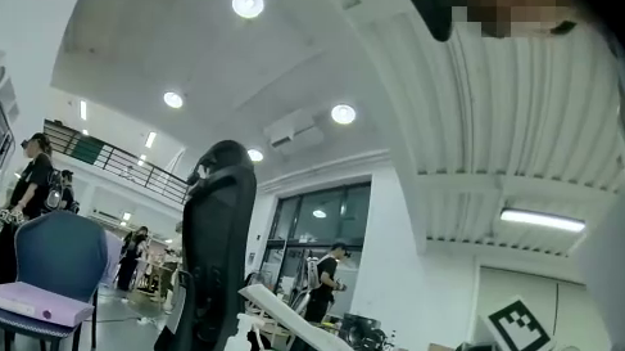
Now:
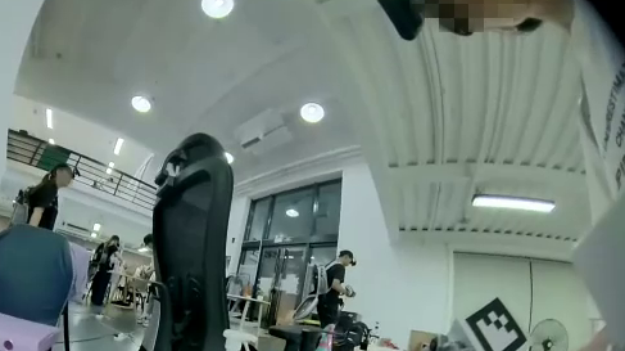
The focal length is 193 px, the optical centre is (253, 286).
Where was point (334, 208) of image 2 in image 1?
[361, 212]
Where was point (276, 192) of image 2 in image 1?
[304, 192]
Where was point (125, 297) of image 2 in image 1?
[150, 285]
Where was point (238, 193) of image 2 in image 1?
[265, 192]
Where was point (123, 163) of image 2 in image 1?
[155, 156]
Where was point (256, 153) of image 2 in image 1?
[285, 152]
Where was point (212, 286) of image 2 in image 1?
[232, 278]
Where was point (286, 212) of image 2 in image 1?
[313, 213]
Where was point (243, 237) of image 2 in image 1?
[268, 235]
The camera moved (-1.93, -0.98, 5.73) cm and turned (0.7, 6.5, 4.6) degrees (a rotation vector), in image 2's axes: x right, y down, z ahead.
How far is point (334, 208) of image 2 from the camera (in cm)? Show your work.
Same point in image 1: (361, 212)
Lens distortion: too large to triangulate
Depth ≈ 436.9 cm
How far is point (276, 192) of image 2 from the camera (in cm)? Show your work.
Same point in image 1: (304, 192)
Lens distortion: too large to triangulate
Depth ≈ 551.6 cm
